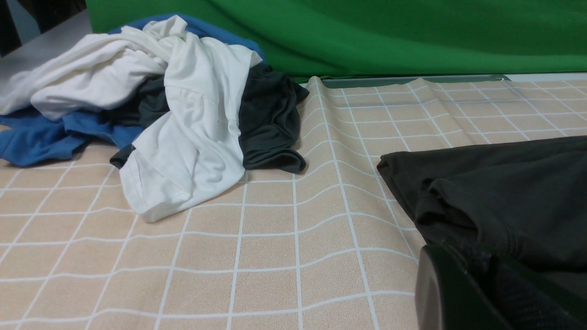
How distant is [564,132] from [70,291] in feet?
1.690

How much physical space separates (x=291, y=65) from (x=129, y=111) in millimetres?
249

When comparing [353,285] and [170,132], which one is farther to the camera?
[170,132]

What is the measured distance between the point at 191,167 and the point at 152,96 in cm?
12.7

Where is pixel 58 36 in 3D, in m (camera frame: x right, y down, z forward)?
(-0.487, -0.274, 0.853)

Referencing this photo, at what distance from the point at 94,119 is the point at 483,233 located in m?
0.427

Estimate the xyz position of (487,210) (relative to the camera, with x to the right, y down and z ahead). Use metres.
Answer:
(0.138, 0.029, 0.299)

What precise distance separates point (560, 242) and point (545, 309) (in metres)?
0.263

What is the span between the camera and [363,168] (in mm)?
421

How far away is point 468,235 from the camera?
31.8 centimetres

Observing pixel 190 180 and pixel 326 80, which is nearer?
pixel 190 180

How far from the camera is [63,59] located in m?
0.487

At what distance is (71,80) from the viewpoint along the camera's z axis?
48.1 cm

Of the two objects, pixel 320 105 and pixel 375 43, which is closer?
pixel 320 105

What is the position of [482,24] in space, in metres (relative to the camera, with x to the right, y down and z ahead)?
(0.265, -0.207, 0.591)

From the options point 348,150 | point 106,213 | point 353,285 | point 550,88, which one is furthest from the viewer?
point 550,88

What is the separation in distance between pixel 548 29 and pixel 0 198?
71.2 cm

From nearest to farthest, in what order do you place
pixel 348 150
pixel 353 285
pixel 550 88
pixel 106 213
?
1. pixel 353 285
2. pixel 106 213
3. pixel 348 150
4. pixel 550 88

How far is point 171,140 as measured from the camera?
0.417 meters

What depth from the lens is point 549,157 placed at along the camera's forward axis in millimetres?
415

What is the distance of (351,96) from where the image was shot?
57.2 centimetres

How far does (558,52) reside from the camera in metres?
0.615

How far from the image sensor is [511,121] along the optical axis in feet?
1.635
